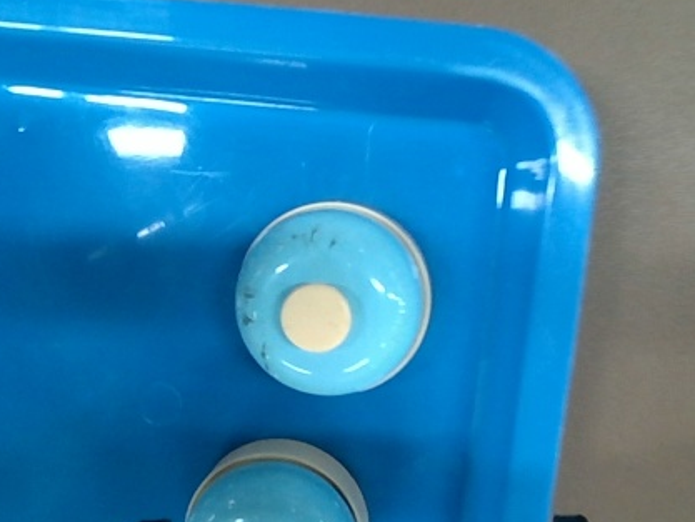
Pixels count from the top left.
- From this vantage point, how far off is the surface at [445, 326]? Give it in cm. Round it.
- 22 centimeters
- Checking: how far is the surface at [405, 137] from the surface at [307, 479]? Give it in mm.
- 118 millimeters
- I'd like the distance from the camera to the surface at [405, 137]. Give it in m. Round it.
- 0.22 meters
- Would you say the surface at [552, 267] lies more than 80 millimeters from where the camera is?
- yes
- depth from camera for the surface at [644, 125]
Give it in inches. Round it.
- 8 inches
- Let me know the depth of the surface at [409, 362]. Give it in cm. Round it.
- 22 centimeters
